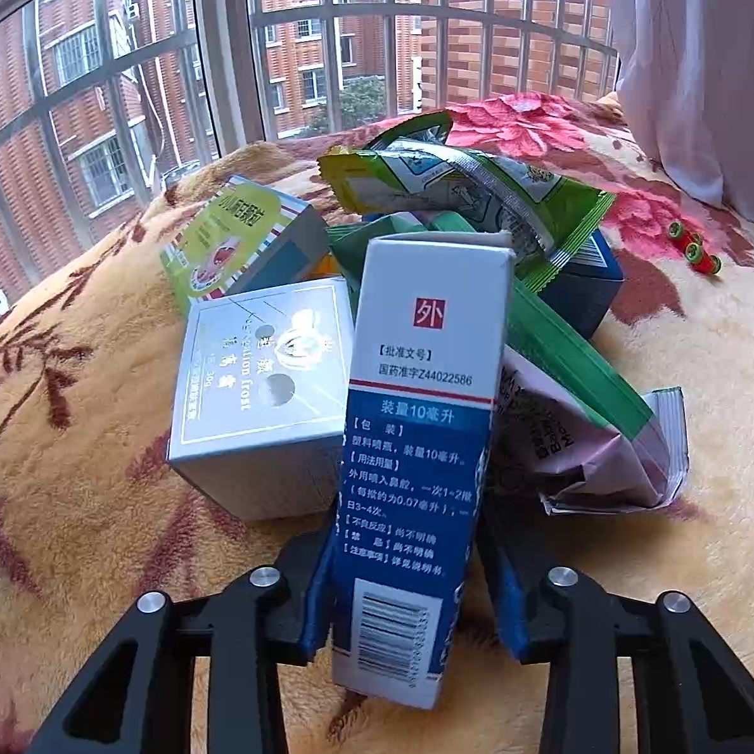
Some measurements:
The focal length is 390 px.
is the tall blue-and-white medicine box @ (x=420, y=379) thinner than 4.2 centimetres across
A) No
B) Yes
B
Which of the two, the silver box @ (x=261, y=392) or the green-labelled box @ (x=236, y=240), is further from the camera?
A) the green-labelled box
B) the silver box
A
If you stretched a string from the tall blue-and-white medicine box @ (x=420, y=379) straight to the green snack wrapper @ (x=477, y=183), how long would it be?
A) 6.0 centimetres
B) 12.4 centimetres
B
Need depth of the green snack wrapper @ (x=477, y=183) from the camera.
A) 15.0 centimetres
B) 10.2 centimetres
A
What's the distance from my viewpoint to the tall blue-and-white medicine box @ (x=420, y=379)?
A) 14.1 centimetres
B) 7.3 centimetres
B
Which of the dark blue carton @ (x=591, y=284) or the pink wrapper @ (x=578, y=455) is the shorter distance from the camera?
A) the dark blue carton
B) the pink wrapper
B
